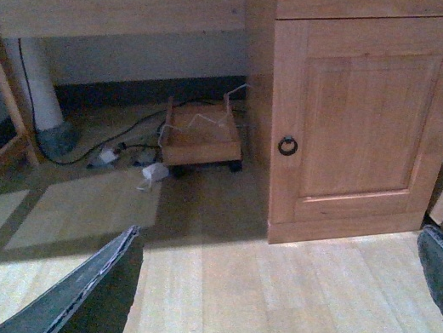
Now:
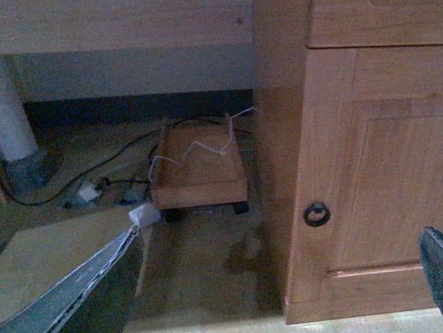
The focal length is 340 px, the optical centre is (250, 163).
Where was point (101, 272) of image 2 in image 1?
on the gripper
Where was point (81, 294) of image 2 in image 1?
on the gripper
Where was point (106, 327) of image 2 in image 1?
on the gripper
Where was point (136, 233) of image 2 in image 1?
on the gripper
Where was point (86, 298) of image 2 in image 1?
on the gripper
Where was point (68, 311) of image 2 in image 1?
on the gripper
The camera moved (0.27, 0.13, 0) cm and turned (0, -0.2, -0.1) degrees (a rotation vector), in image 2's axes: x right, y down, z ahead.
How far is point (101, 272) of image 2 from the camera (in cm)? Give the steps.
Same point in image 1: it moves with the camera, so can't triangulate
Depth by eye ≈ 7.8 cm
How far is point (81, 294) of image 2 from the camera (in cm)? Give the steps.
Same point in image 1: it moves with the camera, so can't triangulate
Depth by eye ≈ 7.1 cm
